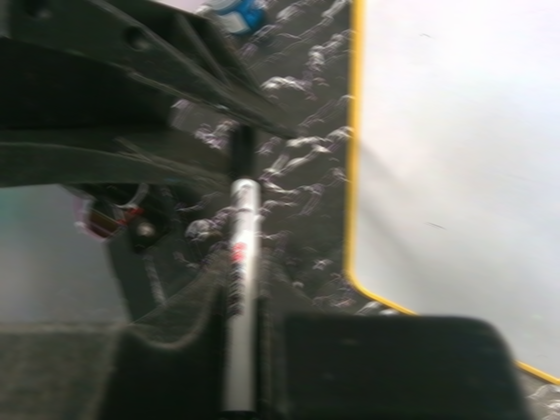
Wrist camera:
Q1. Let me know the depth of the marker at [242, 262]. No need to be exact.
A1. ~14 centimeters.

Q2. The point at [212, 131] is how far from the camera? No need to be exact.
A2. ~54 centimeters.

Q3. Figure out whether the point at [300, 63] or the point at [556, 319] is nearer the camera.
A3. The point at [556, 319].

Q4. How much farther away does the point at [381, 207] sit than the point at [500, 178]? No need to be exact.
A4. ~7 centimeters.

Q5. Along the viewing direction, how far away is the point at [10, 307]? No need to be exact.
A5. ~59 centimeters.

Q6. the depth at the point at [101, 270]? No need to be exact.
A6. ~54 centimeters.

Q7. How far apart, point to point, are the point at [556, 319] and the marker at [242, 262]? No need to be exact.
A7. ~24 centimeters.

